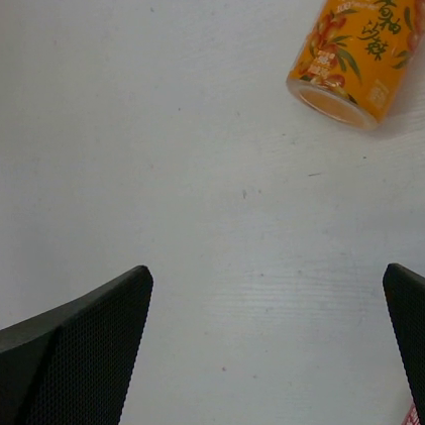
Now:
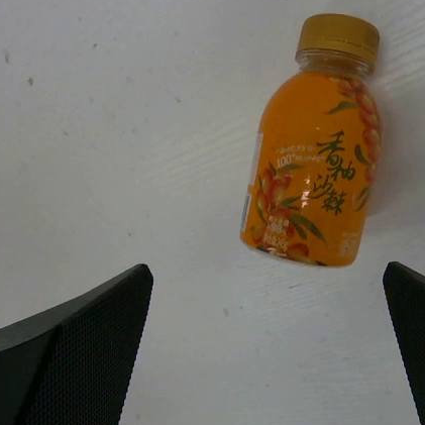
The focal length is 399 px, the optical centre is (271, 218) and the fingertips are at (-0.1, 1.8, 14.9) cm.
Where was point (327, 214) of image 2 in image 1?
[368, 57]
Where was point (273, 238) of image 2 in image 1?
[317, 68]
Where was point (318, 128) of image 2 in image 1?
out of view
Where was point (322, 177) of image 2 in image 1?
[372, 23]
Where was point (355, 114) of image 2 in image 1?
out of view
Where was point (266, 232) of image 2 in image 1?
[312, 64]
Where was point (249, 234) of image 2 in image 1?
[297, 70]
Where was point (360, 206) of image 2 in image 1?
[397, 66]
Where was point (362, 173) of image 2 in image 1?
[406, 35]
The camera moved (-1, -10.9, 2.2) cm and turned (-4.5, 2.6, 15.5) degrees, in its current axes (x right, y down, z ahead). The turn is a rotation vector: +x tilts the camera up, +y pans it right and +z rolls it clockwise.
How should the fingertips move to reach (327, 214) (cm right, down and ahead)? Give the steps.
Match in image 1: (368, 57)
Lens distortion: small
Corrected for the turn = (368, 57) rotated by (4.5, -2.6, -15.5) degrees = (300, 2)
Disparity in y = 2 - 214 = -212 px
Pixels from centre = 2 - 218 = -216 px
Depth = (focal length * move down - pixels from centre * move ahead) / disparity = (399 * (-10.9) - (-216) * 2.2) / (-212) = (-4349.1 - (-475.2)) / (-212) = -3873.9 / (-212) = 18.3 cm
Right of the camera = (x - centre x) * depth / focal length = (327 - 271) * 18.3 / 399 = 2.6 cm
Down from the camera = (y - centre y) * depth / focal length = (214 - 218) * 18.3 / 399 = -0.2 cm
From the fingertips = (right, down, depth) - fingertips = (2.6, -0.2, 18.3) - (-0.1, 1.8, 14.9) = (2.7, -2.0, 3.4) cm
Is that point where the fingertips would close? no
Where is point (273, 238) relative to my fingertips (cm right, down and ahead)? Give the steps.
Match in image 1: (317, 68)
Lens distortion: small
Corrected for the turn = (317, 68) rotated by (4.5, -2.6, -15.5) degrees = (253, 27)
Disparity in y = 27 - 238 = -211 px
Pixels from centre = 27 - 218 = -191 px
Depth = (focal length * move down - pixels from centre * move ahead) / disparity = (399 * (-10.9) - (-191) * 2.2) / (-211) = (-4349.1 - (-420.2)) / (-211) = -3928.9 / (-211) = 18.6 cm
Right of the camera = (x - centre x) * depth / focal length = (273 - 271) * 18.6 / 399 = 0.1 cm
Down from the camera = (y - centre y) * depth / focal length = (238 - 218) * 18.6 / 399 = 0.9 cm
From the fingertips = (right, down, depth) - fingertips = (0.1, 0.9, 18.6) - (-0.1, 1.8, 14.9) = (0.2, -0.9, 3.7) cm
Is that point where the fingertips would close? no
